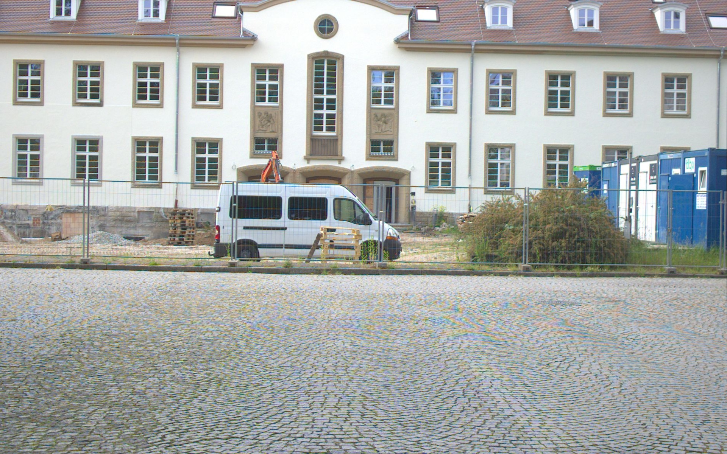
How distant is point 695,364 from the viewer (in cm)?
1307

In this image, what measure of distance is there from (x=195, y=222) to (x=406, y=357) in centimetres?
4287

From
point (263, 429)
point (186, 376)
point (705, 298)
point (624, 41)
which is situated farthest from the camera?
point (624, 41)

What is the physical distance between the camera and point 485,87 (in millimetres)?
65057

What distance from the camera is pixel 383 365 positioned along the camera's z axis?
11.8 m

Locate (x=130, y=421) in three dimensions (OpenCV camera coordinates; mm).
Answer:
(-1632, 1395, 9158)

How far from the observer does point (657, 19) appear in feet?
219

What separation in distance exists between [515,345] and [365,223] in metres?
19.8

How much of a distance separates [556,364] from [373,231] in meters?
21.2

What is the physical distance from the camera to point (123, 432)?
8644 mm

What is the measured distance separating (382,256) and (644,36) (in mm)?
37953

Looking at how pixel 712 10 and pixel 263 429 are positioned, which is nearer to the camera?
pixel 263 429

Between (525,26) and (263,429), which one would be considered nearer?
(263,429)

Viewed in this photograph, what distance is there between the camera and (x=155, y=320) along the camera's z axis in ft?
52.9

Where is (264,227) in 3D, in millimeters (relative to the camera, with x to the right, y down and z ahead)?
(-2713, 157, 36576)

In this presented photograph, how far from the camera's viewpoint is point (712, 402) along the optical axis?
1050 cm

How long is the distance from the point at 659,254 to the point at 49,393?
973 inches

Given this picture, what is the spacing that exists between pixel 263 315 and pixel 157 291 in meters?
4.53

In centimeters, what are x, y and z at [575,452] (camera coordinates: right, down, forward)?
(133, 142, 805)

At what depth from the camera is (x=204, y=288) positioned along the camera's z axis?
2192 cm

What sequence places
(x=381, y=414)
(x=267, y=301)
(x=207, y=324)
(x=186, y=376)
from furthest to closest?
(x=267, y=301), (x=207, y=324), (x=186, y=376), (x=381, y=414)

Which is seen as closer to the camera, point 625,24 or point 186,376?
point 186,376

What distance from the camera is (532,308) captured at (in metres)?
19.2
